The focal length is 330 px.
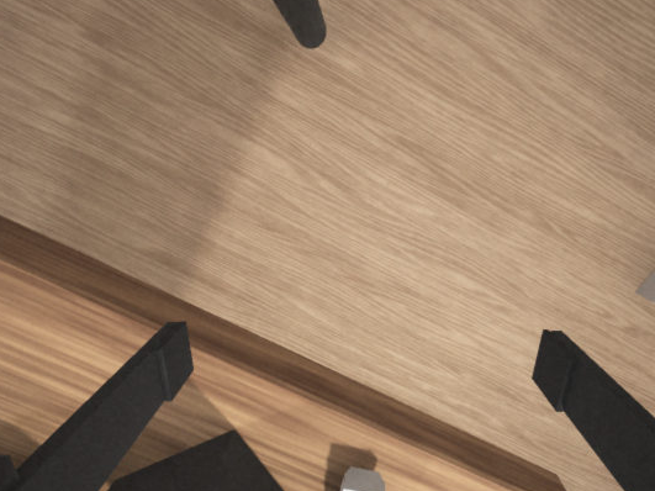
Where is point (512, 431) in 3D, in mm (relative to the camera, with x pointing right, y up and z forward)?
(750, -744, 1265)

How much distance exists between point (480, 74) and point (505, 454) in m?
1.006

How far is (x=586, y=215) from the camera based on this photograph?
0.995m

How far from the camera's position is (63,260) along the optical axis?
0.181 meters

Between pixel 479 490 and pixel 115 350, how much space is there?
0.212m

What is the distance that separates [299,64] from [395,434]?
1014mm

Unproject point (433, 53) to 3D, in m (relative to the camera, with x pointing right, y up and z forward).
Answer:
(0.307, 0.544, 0.916)

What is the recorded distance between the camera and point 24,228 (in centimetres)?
19.0

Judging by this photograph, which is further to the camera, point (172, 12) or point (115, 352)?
point (172, 12)

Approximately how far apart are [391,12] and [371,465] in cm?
106.0

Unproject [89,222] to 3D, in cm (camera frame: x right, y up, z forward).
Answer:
(-80.1, 7.8, 118.4)

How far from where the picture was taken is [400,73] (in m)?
0.941

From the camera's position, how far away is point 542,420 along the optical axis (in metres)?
1.236

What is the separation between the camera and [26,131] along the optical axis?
111.2cm

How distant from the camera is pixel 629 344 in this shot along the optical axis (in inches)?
43.57

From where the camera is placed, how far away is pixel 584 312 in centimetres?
109.0

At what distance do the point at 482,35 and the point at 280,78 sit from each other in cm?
58.3

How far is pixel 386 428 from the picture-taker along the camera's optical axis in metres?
0.176
